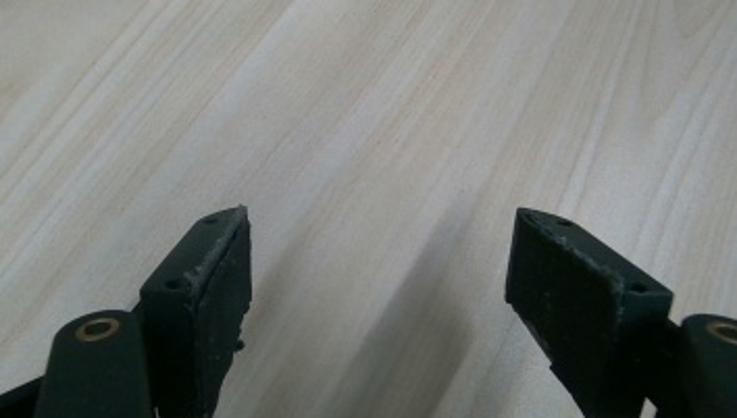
less depth (pixel [409, 40] vs pixel [9, 240]):
Pixel [9, 240]
pixel [80, 163] to pixel [248, 125] dist:
5 cm
nearer the camera, pixel [80, 163] or pixel [509, 77]:
Pixel [80, 163]
pixel [13, 319] z distance from camera:
11 cm
pixel [575, 115] z-depth:
15 cm
pixel [248, 125] depth from viewpoint:
13 cm
3D distance between pixel [13, 319] and pixel [575, 115]:
17 cm
